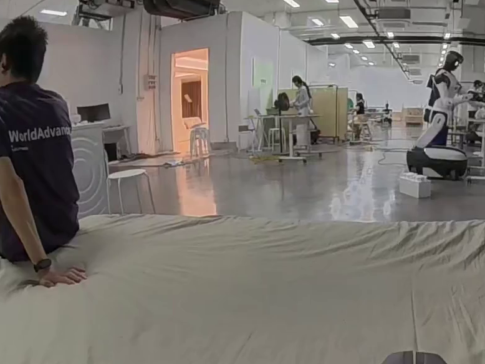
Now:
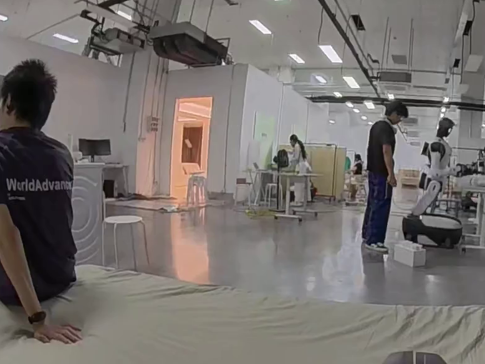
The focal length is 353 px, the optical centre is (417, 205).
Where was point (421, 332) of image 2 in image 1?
[423, 243]
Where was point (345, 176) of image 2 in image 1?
[348, 116]
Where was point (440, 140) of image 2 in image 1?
[445, 72]
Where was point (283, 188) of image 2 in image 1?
[286, 132]
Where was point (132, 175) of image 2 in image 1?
[133, 135]
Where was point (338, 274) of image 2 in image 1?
[345, 209]
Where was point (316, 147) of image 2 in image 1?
[317, 88]
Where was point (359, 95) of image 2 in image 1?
[358, 35]
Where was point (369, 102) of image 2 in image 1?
[368, 42]
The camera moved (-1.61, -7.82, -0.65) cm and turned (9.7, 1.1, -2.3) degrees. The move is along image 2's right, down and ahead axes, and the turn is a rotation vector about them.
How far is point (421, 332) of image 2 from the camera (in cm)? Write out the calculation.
In image 1: (423, 243)
Lens distortion: too large to triangulate
Estimated depth ≈ 86.0 cm
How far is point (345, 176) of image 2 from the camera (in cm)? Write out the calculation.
In image 1: (348, 116)
Lens distortion: small
With the camera's turn undone = (348, 116) rotated by (-9.7, -1.1, 2.3) degrees = (345, 175)
Parallax in y = 175 - 176 = -1 px, too small to triangulate
Estimated depth ≈ 711.8 cm
